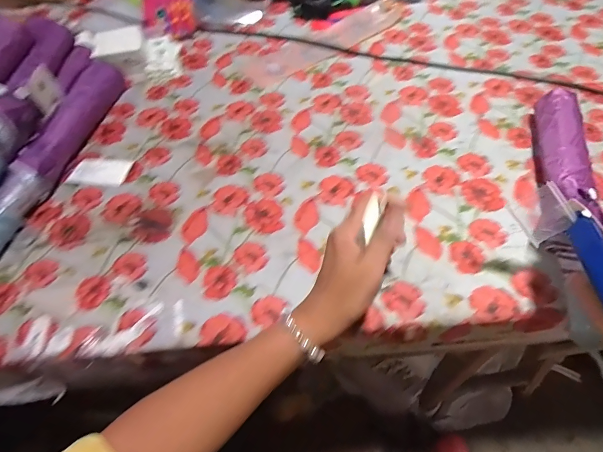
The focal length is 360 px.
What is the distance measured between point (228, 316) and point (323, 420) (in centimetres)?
73.2

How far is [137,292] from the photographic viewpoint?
1.276ft

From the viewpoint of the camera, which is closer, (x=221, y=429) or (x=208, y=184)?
(x=221, y=429)

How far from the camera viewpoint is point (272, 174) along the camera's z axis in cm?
47.5

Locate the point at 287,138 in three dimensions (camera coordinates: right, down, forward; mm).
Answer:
(-18, -122, 509)

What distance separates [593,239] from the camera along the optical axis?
0.913 ft

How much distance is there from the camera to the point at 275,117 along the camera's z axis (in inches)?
21.27

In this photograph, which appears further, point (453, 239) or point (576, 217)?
point (453, 239)

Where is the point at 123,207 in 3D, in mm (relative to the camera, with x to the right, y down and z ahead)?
(-212, -22, 455)

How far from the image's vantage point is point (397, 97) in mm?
541

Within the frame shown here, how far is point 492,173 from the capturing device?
0.437 m

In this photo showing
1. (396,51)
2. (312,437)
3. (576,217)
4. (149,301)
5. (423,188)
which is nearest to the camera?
(576,217)

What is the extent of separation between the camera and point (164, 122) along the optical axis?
545mm

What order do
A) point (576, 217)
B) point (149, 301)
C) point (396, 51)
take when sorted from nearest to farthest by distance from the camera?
point (576, 217) < point (149, 301) < point (396, 51)

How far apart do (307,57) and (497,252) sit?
0.445 meters

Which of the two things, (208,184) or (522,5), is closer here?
(208,184)

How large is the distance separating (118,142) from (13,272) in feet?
0.675

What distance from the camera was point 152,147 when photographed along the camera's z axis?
0.515m

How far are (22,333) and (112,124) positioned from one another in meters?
0.305

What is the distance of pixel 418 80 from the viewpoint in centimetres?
55.9

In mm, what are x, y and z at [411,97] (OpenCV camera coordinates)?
(168, -195, 540)

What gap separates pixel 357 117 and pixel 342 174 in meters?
0.111

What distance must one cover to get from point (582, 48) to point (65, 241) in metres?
0.807
